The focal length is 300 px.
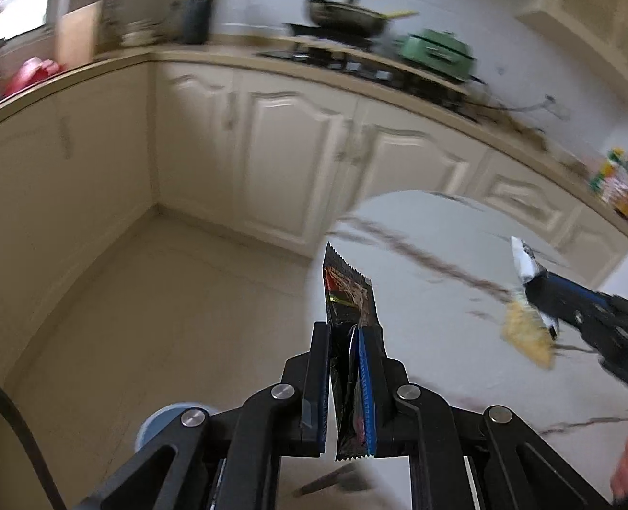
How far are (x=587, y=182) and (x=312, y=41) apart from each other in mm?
1288

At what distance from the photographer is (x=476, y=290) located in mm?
343

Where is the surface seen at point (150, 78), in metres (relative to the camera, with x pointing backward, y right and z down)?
(-0.891, -0.643, -0.664)

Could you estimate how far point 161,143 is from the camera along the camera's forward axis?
1111 mm

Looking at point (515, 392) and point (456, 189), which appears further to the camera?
point (456, 189)

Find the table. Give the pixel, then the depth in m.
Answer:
[436,233], 0.417 m

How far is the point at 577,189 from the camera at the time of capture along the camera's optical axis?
28.63 inches

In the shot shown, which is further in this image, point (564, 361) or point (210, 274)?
point (210, 274)

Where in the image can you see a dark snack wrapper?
(347, 291)

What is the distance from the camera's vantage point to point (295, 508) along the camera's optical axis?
22.72 inches

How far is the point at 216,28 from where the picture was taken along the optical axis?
1229mm

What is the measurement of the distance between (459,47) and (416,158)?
42.4 cm

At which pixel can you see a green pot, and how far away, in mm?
[436, 49], 727 mm

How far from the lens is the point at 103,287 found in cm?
98.7

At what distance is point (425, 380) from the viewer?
23.8 cm

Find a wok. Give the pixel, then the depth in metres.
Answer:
[345,15], 0.779 metres

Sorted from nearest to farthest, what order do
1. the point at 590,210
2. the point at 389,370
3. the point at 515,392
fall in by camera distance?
the point at 389,370
the point at 515,392
the point at 590,210

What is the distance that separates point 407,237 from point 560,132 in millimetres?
1404

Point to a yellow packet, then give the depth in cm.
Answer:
(528, 337), 29.8 cm

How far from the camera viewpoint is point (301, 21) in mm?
1137

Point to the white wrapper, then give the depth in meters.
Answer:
(523, 258), 0.194 meters

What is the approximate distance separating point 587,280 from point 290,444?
4.690 feet

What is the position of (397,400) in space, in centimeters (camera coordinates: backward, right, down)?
(-7.3, 2.2, 3.9)
